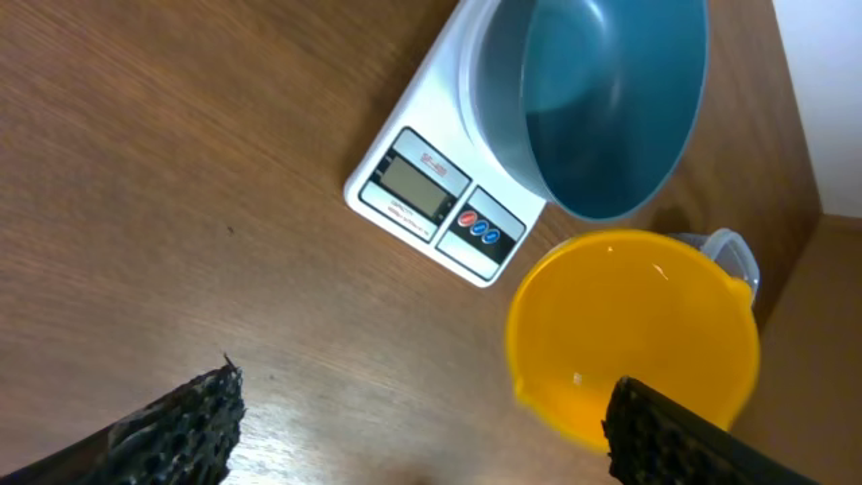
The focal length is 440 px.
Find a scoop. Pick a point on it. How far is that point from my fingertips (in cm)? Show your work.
Where the fingertips would meet: pixel (427, 397), depth ≈ 9.5 cm
Scoop: pixel (633, 330), depth ≈ 13.4 cm
Ahead = object depth - fingertip depth = 13.4 - 9.5 = 3.9 cm
Right of the fingertips ≈ 6.3 cm
Down from the fingertips ≈ -0.7 cm
Total distance = √(ahead² + right² + down²) = √(3.9² + 6.3² + (-0.7)²) = 7.4 cm
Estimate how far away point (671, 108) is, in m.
0.306
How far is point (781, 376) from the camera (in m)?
0.791
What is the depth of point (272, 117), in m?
0.249
